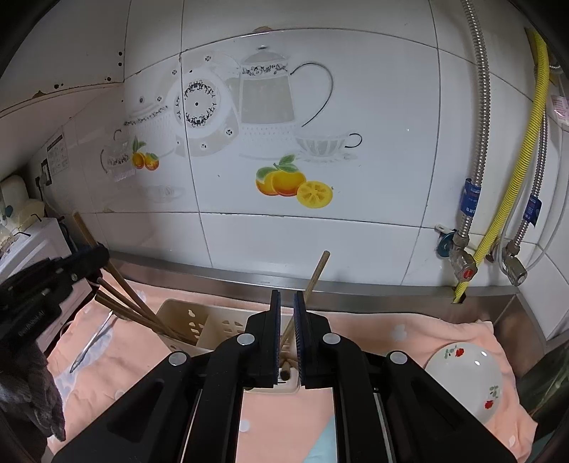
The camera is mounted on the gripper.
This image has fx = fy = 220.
- Who's closer to the camera, the point at (402, 172) or the point at (246, 368)?
- It's the point at (246, 368).
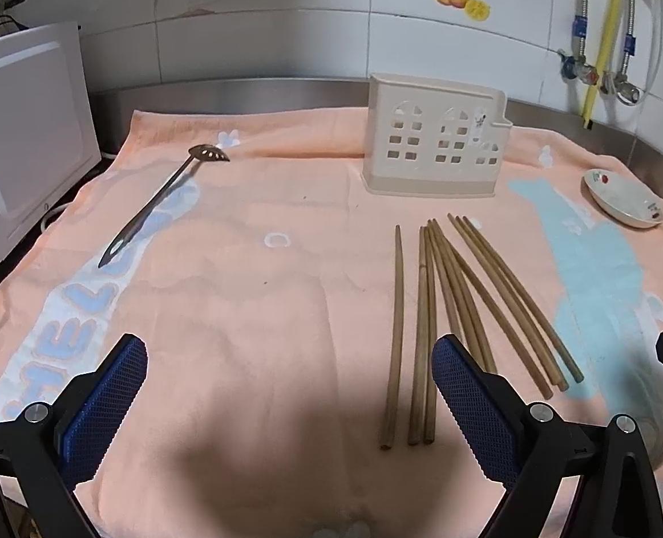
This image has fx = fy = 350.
- Who's closer to the camera, the point at (449, 37) or the point at (218, 319)?
- It's the point at (218, 319).
